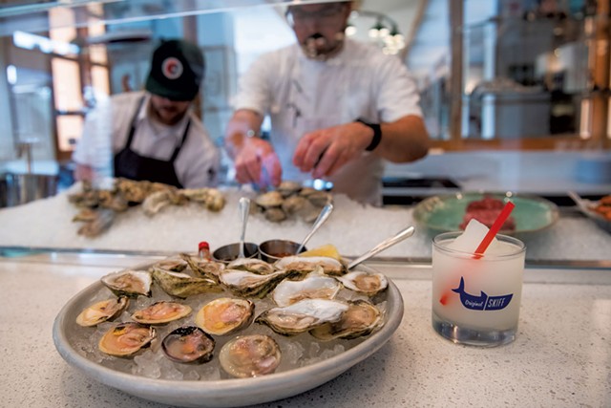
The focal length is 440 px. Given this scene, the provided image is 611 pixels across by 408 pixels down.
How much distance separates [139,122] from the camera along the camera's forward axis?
5.52ft

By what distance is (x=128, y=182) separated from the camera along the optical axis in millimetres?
1110

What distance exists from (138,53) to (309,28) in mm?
895

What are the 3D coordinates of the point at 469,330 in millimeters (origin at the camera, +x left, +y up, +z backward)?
(-191, -147, -516)

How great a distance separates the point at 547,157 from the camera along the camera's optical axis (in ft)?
7.84

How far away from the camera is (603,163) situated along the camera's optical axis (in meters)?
2.20

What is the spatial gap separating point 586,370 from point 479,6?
2.18 meters

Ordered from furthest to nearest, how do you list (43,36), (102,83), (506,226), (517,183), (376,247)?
1. (517,183)
2. (102,83)
3. (43,36)
4. (506,226)
5. (376,247)

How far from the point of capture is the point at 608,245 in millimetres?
822

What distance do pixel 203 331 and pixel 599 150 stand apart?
8.34 ft

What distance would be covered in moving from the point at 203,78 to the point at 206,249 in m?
1.23

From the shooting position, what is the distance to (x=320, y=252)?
62cm

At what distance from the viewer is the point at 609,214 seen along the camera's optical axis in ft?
2.85

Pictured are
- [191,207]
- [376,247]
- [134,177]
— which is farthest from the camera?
[134,177]

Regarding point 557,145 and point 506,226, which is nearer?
point 506,226

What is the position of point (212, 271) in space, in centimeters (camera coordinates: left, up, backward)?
(12, -9, -56)

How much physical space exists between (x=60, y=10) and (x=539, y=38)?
225 cm

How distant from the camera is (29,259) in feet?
2.97

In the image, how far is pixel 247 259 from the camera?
586 millimetres

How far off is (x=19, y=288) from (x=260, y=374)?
592 mm

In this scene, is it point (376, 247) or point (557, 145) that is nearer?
point (376, 247)

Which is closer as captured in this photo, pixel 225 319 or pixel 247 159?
pixel 225 319

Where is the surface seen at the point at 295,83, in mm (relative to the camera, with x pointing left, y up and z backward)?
(31, 371, -1361)
